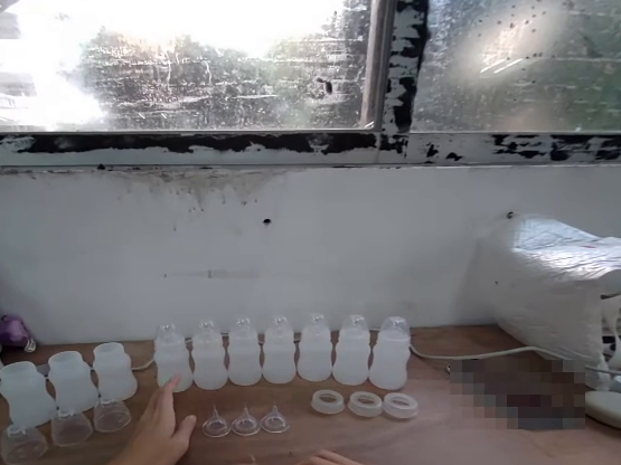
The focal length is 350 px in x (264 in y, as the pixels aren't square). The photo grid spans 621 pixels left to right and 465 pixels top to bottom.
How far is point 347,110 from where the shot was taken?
0.71 metres

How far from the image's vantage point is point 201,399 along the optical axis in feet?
1.43

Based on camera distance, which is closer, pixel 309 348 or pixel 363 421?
pixel 363 421

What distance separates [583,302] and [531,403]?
0.626 feet

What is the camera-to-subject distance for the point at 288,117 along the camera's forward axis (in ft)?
2.24

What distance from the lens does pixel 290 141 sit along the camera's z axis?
0.68 meters

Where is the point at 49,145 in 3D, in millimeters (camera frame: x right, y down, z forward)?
(-439, -195, 584)

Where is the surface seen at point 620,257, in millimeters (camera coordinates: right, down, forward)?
(383, 51, 524)

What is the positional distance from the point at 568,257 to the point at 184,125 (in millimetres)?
648

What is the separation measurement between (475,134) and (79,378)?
2.907 ft

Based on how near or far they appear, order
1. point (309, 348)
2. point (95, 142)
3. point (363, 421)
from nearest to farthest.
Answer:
point (363, 421) < point (309, 348) < point (95, 142)

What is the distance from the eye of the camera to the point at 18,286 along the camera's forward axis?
1.846 ft

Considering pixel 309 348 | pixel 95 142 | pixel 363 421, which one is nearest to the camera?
pixel 363 421

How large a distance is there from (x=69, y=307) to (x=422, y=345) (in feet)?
2.27

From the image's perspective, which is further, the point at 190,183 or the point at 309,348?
the point at 190,183

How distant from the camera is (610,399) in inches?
18.50

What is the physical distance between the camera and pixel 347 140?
27.67 inches

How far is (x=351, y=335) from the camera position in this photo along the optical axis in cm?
49.6

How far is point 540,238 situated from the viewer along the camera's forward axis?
669 millimetres

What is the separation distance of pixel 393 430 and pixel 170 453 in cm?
26.8

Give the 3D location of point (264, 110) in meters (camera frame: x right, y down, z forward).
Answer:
(-0.086, -0.266, 0.673)

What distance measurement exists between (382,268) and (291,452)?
0.47 meters
